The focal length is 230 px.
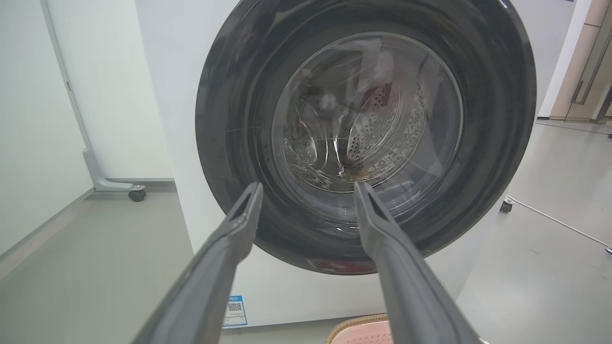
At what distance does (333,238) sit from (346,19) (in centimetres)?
32.9

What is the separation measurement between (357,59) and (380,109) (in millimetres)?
92

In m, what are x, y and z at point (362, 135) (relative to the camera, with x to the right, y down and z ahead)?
(0.095, -0.080, 0.400)

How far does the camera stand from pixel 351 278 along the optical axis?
50.1cm

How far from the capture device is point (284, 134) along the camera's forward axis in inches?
14.25

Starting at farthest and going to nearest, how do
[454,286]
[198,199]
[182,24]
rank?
[454,286]
[198,199]
[182,24]

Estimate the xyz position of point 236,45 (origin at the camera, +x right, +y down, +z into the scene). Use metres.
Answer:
(-0.081, -0.159, 0.265)

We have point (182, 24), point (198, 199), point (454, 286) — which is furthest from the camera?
point (454, 286)

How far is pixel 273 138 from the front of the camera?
0.352 m

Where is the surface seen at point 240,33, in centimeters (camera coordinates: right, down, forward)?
(-7.5, -16.9, 25.9)

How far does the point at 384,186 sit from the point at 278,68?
280 mm

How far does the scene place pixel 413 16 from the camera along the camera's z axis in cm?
27.3

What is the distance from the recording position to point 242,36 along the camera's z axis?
0.261 m

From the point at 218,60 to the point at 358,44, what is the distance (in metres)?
0.177

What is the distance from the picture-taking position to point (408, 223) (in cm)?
42.1

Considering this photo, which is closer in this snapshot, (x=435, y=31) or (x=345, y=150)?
(x=435, y=31)

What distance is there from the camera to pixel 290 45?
0.282m

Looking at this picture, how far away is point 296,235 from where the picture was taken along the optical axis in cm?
40.3

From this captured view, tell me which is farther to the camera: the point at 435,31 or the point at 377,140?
the point at 377,140

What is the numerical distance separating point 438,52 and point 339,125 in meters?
0.166

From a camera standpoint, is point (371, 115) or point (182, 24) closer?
point (182, 24)

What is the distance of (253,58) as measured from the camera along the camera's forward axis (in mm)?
278

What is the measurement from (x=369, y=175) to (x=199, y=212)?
308 mm
